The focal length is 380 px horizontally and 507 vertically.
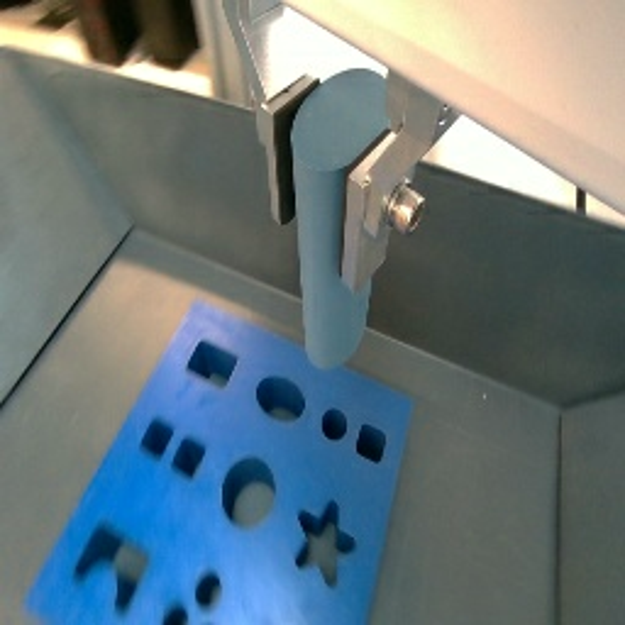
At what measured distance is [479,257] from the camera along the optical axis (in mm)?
347

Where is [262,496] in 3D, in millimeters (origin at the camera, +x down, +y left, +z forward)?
(124, 38, 339)

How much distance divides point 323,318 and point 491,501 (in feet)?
0.890

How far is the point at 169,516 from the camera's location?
293 mm

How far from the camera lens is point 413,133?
0.099 metres

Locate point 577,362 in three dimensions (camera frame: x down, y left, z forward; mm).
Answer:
(35, -253, 351)

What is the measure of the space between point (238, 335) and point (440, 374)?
215 millimetres

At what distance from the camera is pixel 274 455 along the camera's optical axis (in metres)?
0.315

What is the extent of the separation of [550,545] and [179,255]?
0.455 m

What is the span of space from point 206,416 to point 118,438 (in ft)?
0.245

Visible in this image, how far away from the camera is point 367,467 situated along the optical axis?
0.309 m

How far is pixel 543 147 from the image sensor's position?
6.3 cm

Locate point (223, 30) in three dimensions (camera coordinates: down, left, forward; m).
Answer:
(-0.227, 0.088, 0.406)

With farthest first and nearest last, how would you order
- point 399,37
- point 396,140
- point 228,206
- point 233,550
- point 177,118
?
point 228,206 → point 177,118 → point 233,550 → point 396,140 → point 399,37

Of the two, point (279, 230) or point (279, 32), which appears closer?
point (279, 32)

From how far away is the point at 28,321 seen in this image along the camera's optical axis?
0.411 meters

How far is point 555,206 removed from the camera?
0.982 ft

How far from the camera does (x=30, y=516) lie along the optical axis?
0.342 m

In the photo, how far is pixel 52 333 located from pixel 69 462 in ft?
0.413

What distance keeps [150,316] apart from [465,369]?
356 millimetres

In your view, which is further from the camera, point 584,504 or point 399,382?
point 399,382

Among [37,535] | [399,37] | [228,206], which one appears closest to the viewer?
[399,37]

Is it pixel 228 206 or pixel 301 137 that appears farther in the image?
pixel 228 206
